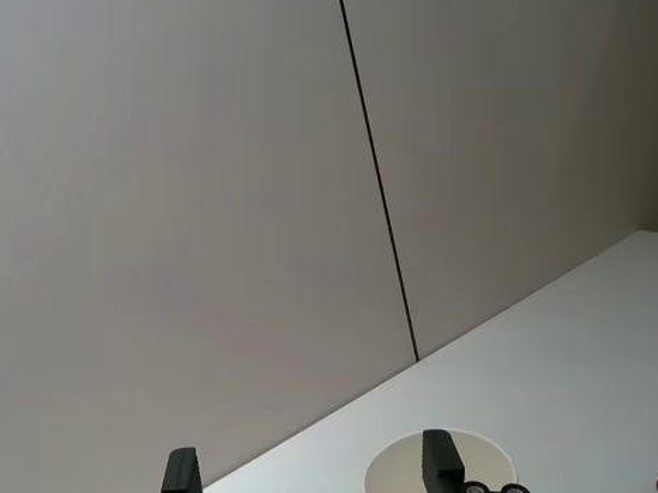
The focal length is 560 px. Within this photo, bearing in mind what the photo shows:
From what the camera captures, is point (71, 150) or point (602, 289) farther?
point (602, 289)

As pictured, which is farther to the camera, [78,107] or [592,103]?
[592,103]

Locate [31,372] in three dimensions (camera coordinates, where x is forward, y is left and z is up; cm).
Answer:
(41.9, 23.6, -10.0)

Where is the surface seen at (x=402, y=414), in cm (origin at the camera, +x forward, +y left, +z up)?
(55.4, -7.2, -16.8)

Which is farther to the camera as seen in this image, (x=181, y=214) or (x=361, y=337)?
(x=361, y=337)

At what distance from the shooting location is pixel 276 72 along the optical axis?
1.615 feet

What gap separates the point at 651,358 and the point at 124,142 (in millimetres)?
530

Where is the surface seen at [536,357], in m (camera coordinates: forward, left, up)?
(0.598, -0.217, -0.117)

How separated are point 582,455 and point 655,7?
608mm

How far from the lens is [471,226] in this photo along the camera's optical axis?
64.9 cm

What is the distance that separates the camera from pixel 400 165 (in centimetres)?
58.1

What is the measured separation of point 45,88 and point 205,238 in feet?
0.559

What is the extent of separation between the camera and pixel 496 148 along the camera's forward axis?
0.651 m

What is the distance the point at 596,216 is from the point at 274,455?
21.13 inches

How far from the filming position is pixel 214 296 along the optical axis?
49.3 centimetres

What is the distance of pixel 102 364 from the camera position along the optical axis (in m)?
0.448

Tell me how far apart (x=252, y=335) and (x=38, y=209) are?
0.219 meters

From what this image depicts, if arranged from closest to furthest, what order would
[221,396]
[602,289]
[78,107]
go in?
[78,107]
[221,396]
[602,289]

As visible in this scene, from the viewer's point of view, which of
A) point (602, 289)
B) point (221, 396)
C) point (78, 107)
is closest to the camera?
point (78, 107)

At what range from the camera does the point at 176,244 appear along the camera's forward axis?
0.468 metres

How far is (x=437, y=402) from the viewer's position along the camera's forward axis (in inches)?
22.09

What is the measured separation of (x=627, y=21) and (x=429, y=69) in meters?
0.330

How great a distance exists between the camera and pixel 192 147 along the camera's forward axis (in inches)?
18.18
